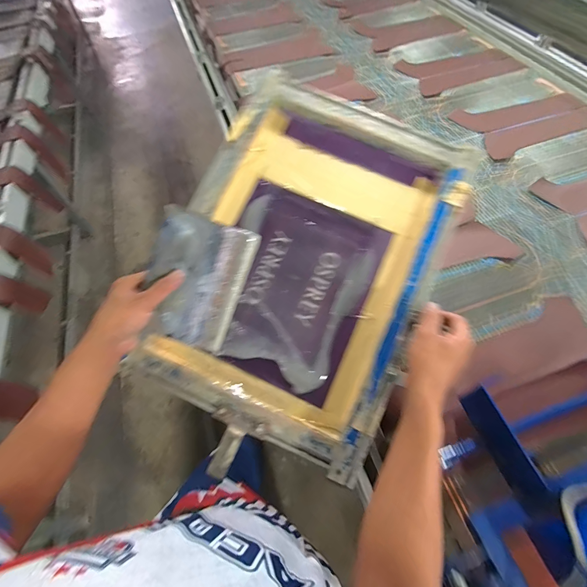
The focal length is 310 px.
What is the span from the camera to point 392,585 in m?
0.310

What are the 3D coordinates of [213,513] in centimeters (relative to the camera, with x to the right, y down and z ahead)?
(-10.2, 27.9, 39.9)

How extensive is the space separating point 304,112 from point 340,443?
1.732 feet

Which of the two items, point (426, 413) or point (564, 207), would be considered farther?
point (564, 207)

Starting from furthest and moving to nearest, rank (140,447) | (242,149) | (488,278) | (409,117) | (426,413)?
(140,447) > (409,117) > (488,278) > (242,149) > (426,413)

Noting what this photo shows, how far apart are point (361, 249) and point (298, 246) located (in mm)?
102

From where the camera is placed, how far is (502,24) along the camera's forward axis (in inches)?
56.22

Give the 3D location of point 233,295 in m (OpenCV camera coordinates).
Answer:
(-0.083, 0.003, 0.432)

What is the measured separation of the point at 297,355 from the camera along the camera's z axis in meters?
0.479

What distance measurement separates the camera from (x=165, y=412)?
51.74 inches

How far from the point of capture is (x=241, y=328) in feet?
1.600

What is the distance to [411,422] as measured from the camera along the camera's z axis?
37.3 centimetres

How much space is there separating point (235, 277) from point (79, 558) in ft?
0.993

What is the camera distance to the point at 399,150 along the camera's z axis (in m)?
0.529

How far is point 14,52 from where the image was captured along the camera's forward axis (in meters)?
1.468

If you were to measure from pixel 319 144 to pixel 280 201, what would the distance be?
0.423ft

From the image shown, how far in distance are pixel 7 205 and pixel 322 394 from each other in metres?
0.987

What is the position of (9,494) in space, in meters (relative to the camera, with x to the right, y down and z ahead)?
(-0.297, 0.210, 0.329)

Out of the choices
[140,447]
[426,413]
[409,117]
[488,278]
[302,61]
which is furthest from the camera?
[302,61]

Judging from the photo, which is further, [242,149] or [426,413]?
[242,149]

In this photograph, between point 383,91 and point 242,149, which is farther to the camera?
point 383,91

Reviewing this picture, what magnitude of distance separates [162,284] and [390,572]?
40.0cm

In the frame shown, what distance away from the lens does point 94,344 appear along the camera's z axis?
364 mm
